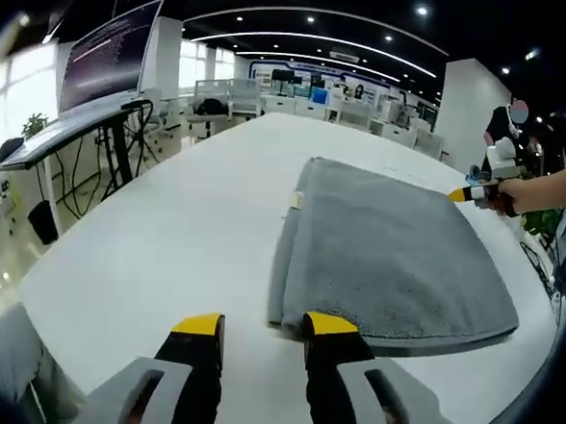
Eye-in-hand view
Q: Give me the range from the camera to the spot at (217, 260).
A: 6.6 inches
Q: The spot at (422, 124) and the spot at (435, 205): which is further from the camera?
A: The spot at (422, 124)
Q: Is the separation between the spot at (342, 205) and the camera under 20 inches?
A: Yes
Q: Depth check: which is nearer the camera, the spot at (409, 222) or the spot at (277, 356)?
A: The spot at (277, 356)
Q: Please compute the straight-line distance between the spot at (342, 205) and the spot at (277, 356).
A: 8.3 inches
